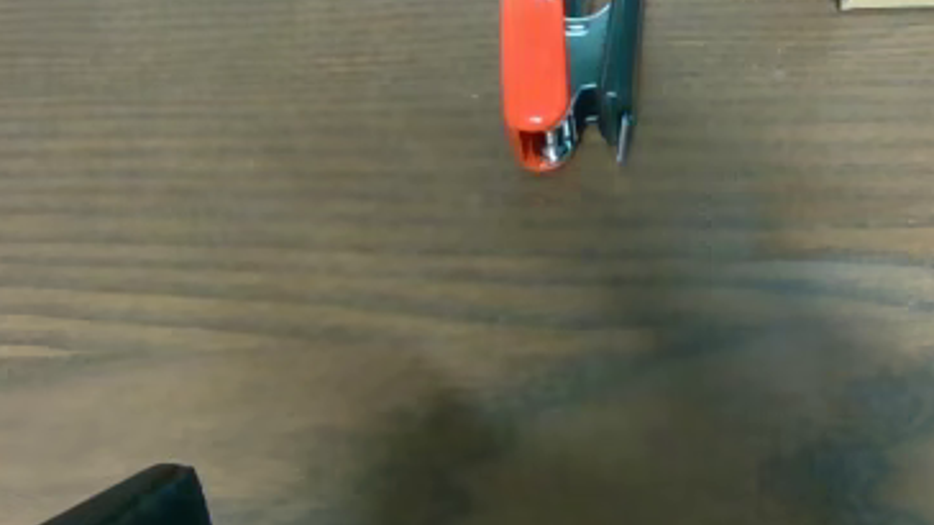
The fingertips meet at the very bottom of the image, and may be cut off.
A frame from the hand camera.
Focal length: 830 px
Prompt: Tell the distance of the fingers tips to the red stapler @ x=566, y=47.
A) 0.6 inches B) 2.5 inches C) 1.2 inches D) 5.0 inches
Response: D)

